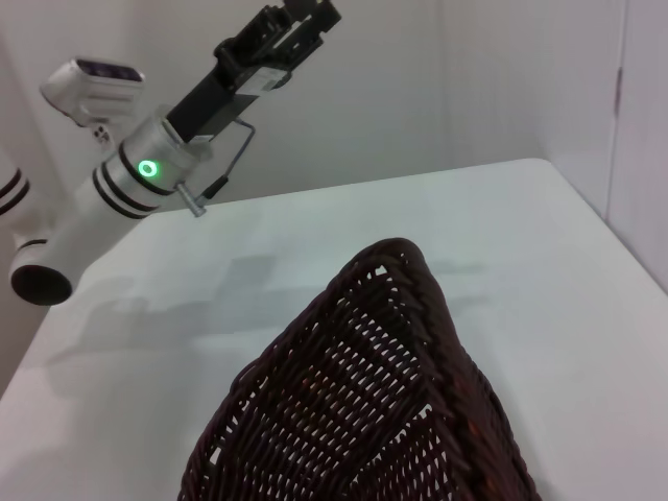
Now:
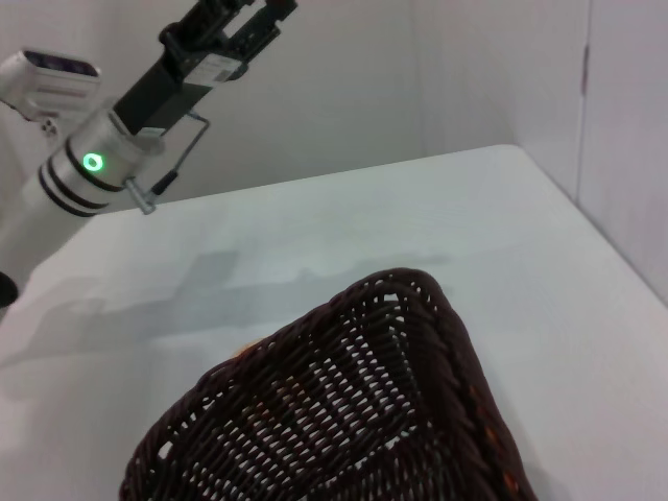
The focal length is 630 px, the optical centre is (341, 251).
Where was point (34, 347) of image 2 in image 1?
[81, 343]
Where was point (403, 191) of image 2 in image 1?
[434, 201]
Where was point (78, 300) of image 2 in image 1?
[121, 299]
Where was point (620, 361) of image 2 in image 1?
[647, 377]
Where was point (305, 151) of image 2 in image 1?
[336, 159]
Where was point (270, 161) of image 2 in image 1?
[303, 167]
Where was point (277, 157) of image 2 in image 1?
[309, 163]
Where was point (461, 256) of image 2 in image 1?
[491, 268]
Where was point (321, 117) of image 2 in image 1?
[354, 126]
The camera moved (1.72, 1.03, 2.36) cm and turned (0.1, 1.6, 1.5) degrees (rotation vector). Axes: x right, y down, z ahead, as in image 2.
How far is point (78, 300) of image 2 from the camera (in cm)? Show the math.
Same point in image 1: (121, 299)
Lens distortion: small
Without the rotation = (121, 299) rotated by (-0.1, -1.6, -1.5) degrees = (102, 307)
Parallax in x = 102 - 78 = 24 px
Pixels from centre = 102 - 341 = -239 px
Depth = (focal length · move right - pixels from centre · move ahead) / parallax = (630 · 1.72 - (-239) · 2.36) / 24 = (1083.6 - (-564.04)) / 24 = 1647.64 / 24 = 68.7 cm
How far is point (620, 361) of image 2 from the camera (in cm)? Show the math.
Same point in image 1: (647, 377)
Lens distortion: small
Without the rotation = (647, 377) rotated by (-0.1, -1.6, -1.5) degrees = (629, 369)
Parallax in x = 629 - 620 = 9 px, too small to triangulate
Depth ≈ 48.1 cm
